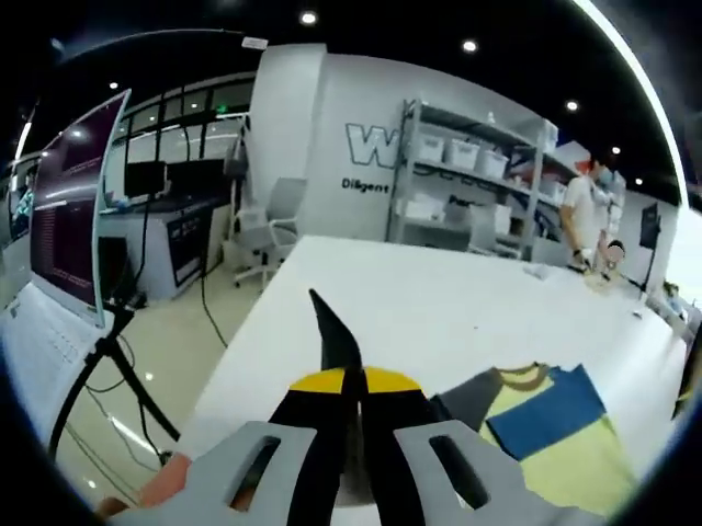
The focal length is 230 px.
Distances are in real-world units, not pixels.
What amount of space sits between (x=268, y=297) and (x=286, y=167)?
1.981 metres

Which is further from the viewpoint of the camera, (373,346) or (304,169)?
(304,169)

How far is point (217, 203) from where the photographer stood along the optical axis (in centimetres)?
188.0

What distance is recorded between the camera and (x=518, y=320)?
1.612 feet

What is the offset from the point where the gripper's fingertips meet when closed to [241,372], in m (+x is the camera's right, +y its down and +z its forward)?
(-0.165, 0.111, 0.162)

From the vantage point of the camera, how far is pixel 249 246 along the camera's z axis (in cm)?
184.8

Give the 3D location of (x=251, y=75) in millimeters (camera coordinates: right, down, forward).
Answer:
(-1409, -2533, 2147)

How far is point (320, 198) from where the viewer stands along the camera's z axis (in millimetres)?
2528

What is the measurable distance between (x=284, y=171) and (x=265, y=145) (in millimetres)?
354

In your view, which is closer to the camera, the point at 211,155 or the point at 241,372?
the point at 241,372

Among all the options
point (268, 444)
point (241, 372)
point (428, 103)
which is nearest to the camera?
point (268, 444)

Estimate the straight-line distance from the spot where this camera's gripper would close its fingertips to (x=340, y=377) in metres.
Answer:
0.032

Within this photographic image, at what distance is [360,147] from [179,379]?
2620 mm

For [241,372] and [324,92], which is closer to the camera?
[241,372]

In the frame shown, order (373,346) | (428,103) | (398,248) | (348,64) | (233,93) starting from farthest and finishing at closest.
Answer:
(233,93)
(348,64)
(428,103)
(398,248)
(373,346)

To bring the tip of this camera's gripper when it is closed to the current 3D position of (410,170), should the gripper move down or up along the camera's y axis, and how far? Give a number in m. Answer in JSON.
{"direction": "up", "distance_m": 0.832}

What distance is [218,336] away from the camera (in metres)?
1.321

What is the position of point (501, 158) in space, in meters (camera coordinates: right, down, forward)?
(1.447, -1.031, 1.814)

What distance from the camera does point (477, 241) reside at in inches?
72.10

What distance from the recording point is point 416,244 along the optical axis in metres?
2.619

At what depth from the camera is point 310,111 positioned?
1932mm

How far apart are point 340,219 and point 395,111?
142.3 cm

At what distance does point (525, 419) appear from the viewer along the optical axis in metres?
0.215

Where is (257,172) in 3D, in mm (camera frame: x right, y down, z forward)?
(-1002, -911, 2096)

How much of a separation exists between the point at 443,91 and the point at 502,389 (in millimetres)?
2992

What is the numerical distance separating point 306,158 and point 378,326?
2.087 metres

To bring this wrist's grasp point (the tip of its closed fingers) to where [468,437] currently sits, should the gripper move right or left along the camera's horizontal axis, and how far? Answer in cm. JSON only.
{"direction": "right", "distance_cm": 3.4}
